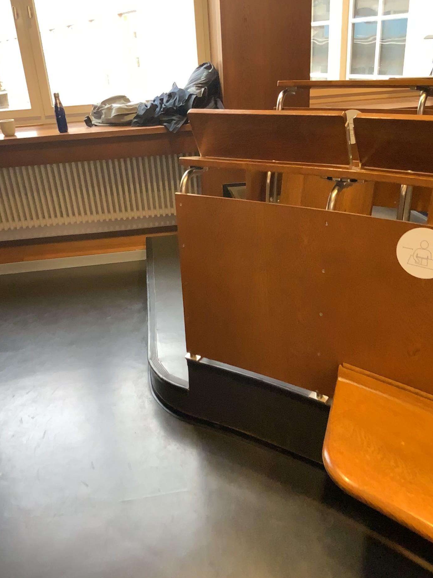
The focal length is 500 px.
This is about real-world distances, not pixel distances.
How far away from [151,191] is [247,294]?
2465mm

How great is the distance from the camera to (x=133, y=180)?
3.87 m

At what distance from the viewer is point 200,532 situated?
1.65m

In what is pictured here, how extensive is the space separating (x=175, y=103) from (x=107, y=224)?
1124mm

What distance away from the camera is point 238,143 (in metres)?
1.64

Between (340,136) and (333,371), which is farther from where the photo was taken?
(333,371)

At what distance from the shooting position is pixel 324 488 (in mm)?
1747

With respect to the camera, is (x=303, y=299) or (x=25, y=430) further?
(x=25, y=430)

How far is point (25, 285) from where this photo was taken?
11.5 feet

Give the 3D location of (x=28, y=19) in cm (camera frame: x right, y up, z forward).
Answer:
(-137, 195, 357)

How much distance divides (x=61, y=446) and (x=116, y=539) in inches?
21.0

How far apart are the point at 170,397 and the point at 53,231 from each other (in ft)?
7.47

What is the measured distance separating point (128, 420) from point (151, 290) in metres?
0.93

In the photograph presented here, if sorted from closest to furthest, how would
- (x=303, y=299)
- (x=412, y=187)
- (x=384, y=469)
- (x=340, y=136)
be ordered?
(x=384, y=469)
(x=340, y=136)
(x=303, y=299)
(x=412, y=187)

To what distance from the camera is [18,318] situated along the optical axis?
307cm

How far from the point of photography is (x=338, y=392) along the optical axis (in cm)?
153

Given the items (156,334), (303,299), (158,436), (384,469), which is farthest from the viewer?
(156,334)

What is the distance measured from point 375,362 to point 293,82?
2.47m

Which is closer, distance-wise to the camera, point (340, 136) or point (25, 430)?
point (340, 136)

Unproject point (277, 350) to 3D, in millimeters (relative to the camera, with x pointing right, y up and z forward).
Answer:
(212, -214, 1726)

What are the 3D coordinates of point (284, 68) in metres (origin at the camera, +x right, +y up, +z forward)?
(0.46, 1.49, 3.33)

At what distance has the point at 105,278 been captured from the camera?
3539mm

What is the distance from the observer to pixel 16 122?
12.3ft
